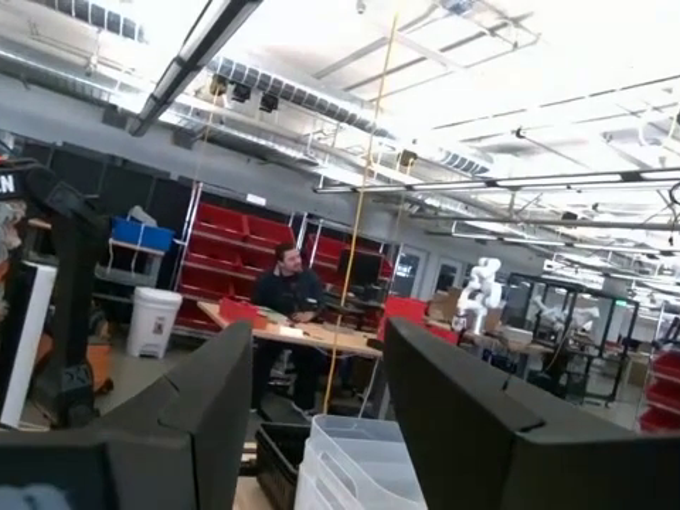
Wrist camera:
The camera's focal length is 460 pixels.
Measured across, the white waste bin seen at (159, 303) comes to 0.3 m.
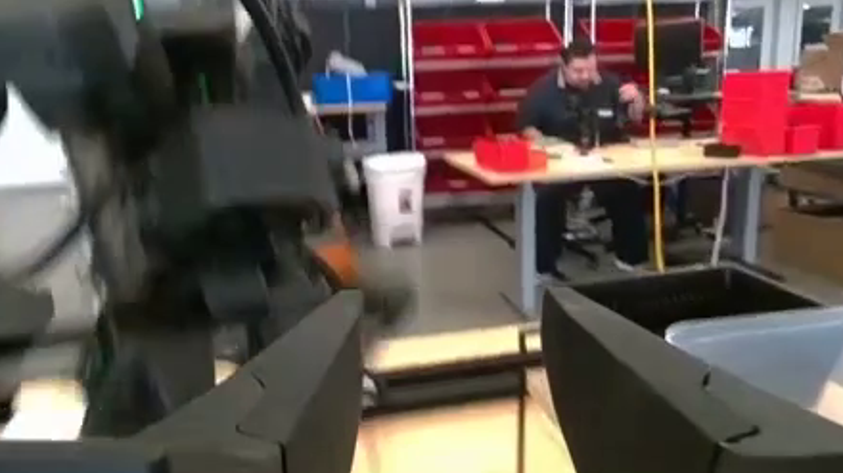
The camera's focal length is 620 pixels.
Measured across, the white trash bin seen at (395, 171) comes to 0.3 m.
